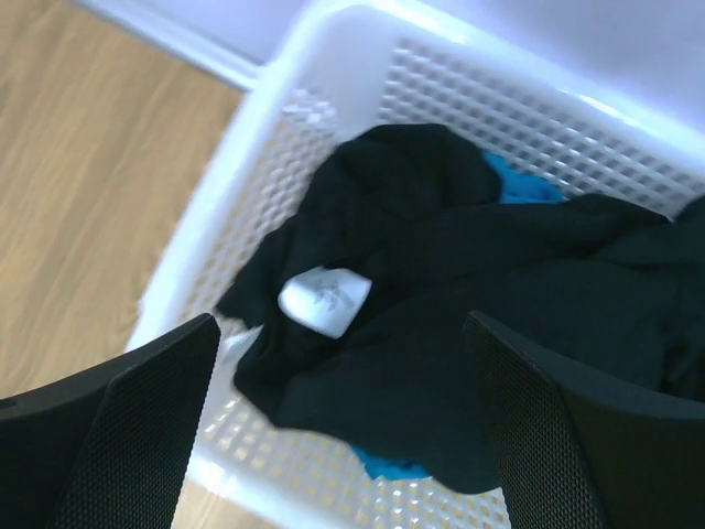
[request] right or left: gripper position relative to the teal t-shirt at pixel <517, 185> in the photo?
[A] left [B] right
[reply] A
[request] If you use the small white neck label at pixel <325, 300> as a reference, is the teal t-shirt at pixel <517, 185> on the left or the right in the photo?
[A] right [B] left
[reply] A
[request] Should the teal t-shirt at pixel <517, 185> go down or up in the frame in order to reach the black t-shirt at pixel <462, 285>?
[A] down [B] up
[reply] A
